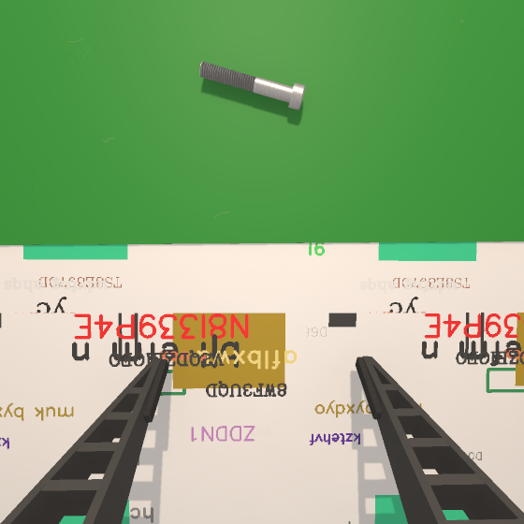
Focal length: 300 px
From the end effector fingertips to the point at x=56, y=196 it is 4.4 inches.
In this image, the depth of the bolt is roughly 4.8 inches.
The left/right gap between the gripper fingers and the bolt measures 0.1 inches to the left.
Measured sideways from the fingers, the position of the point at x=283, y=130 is 0.4 inches to the right.
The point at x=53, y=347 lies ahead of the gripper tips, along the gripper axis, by 0.3 inches.
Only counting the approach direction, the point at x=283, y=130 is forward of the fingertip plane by 2.2 inches.
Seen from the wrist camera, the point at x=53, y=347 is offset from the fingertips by 3.6 inches to the left.
